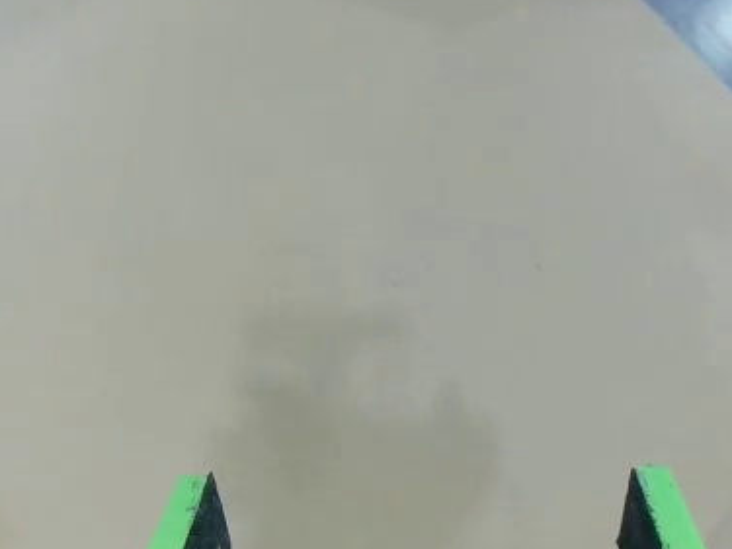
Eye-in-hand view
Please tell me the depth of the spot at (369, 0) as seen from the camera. 45.2 cm
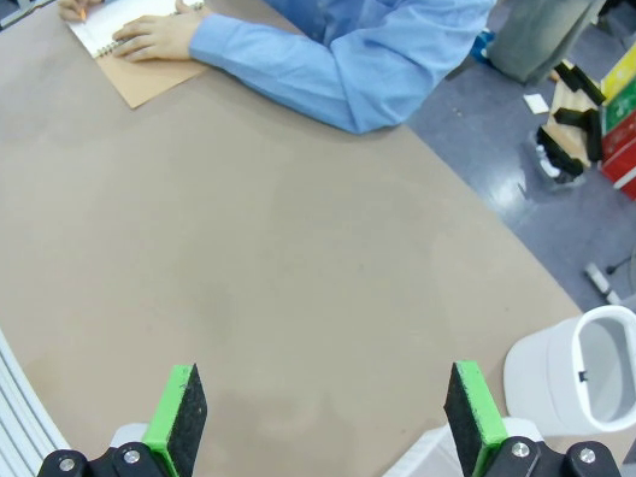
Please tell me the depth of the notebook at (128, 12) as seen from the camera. 62.7 cm
